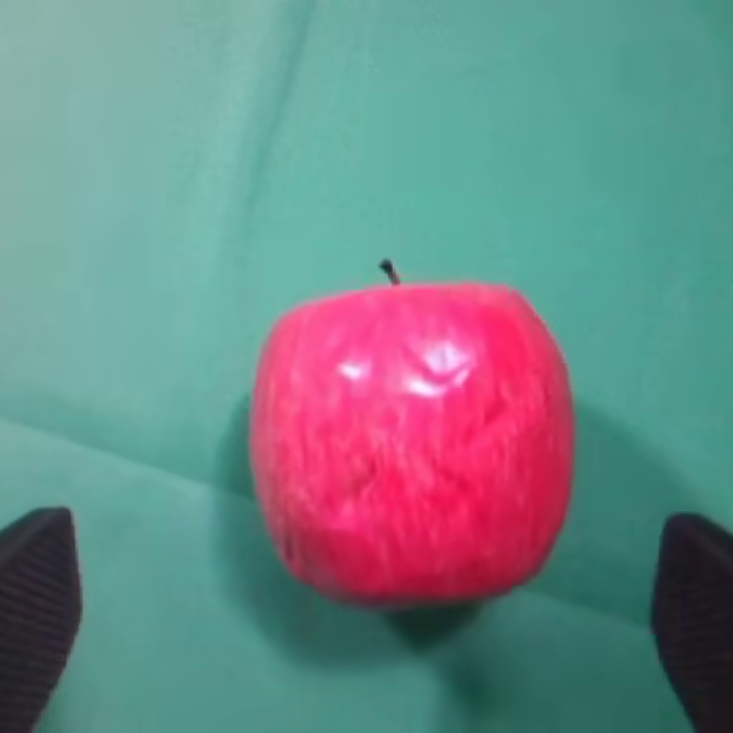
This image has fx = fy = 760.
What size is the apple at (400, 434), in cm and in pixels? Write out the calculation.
Actual span ≈ 6.8 cm
Edges: (250, 434), (572, 434)
Span in the image = 572 − 250 = 322 px
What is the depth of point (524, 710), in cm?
20.4
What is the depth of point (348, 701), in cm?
20.5
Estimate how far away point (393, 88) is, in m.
0.236
